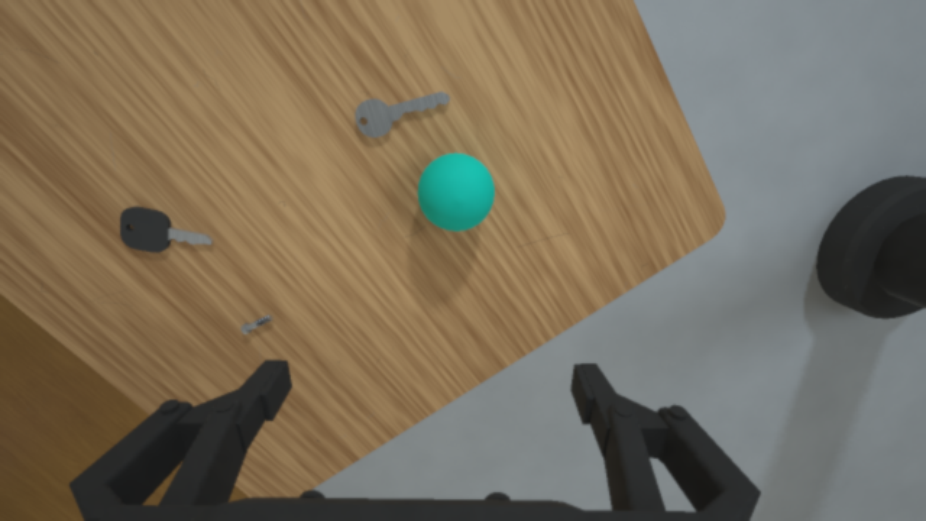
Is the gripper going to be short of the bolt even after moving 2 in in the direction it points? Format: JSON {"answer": true}
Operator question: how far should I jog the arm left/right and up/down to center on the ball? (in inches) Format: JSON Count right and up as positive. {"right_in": 0.3, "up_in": 1.7}
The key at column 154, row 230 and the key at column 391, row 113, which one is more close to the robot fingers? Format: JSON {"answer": "key at column 391, row 113"}
